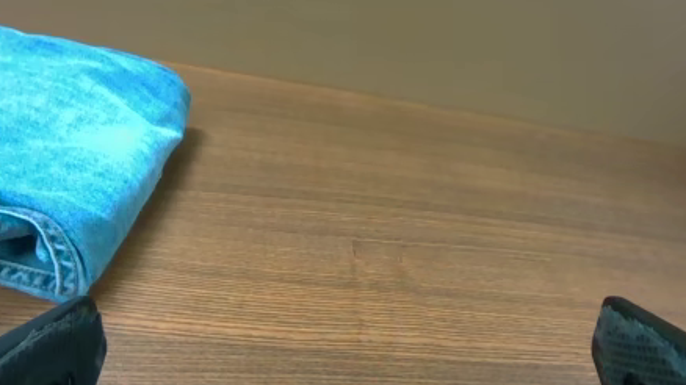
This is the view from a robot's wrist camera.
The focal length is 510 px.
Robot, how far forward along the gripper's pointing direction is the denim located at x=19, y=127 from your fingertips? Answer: roughly 9 inches
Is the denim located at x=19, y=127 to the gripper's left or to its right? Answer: left
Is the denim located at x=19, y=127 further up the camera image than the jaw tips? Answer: yes
